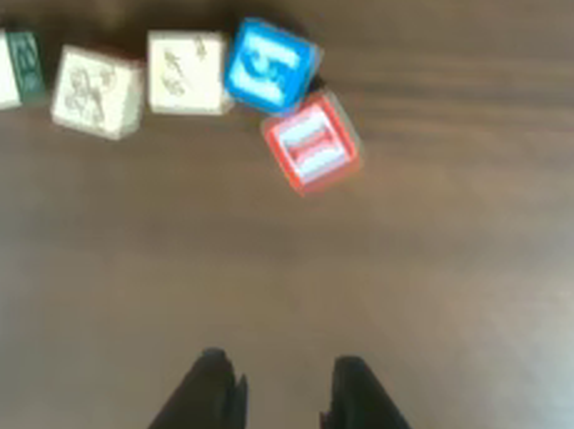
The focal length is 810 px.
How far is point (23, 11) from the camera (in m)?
0.365
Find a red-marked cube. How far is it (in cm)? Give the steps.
Location: (315, 143)
Edge pixels: (281, 162), (348, 124)
Apparent size = √((348 − 281)² + (162 − 124)²) = 77 px
Real size ≈ 3.1 cm
Depth = focal length × real size ÷ apparent size = 810 × 3.1 ÷ 77 = 32.6 cm
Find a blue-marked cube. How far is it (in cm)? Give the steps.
Location: (270, 68)
Edge pixels: (232, 53), (308, 85)
Apparent size = √((308 − 232)² + (85 − 53)²) = 82 px
Real size ≈ 3.3 cm
Depth = focal length × real size ÷ apparent size = 810 × 3.3 ÷ 82 = 32.6 cm
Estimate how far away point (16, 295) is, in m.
0.384
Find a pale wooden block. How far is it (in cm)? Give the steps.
Location: (188, 91)
Edge pixels: (189, 33), (189, 113)
Apparent size = 113 − 33 = 80 px
Real size ≈ 3.2 cm
Depth = focal length × real size ÷ apparent size = 810 × 3.2 ÷ 80 = 32.4 cm
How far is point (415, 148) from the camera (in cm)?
34.9
